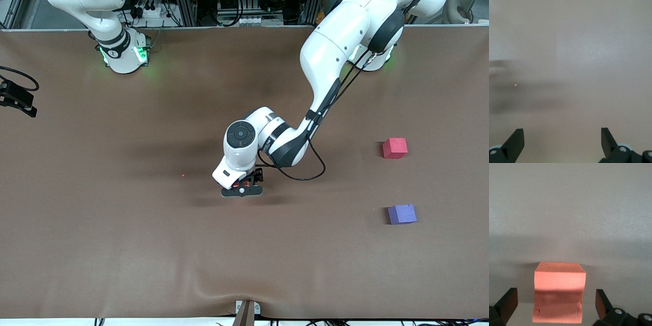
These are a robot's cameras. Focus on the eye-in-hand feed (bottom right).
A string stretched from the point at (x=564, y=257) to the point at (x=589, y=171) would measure 13 cm.
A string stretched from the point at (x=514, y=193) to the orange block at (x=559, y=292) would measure 15 cm.
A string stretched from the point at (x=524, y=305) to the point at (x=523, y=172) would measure 20 cm.
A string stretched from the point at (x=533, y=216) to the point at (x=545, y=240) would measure 4 cm.
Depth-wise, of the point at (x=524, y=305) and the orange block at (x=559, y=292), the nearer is the orange block at (x=559, y=292).
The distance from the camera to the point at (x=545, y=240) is 20 cm.
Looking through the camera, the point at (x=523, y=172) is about 19 cm away.
